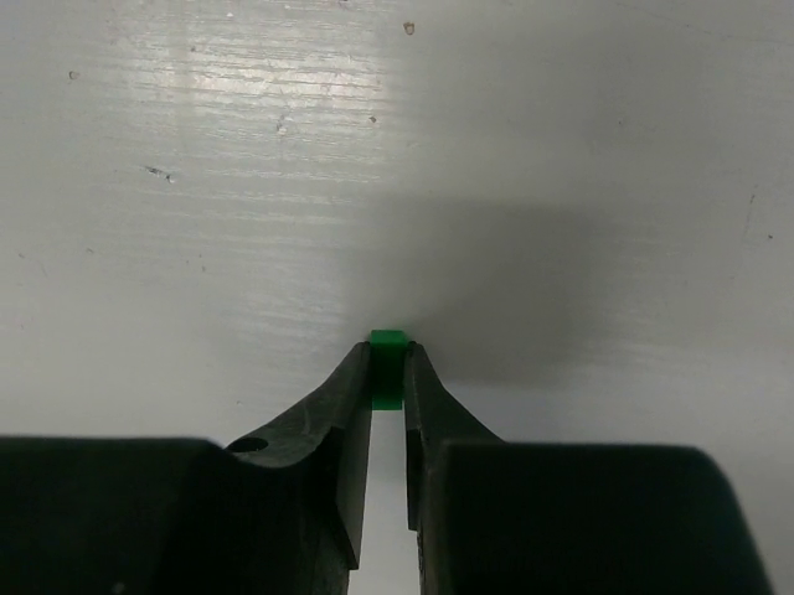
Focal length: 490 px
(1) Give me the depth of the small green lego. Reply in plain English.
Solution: The small green lego lies at roughly 143 millimeters from the camera.
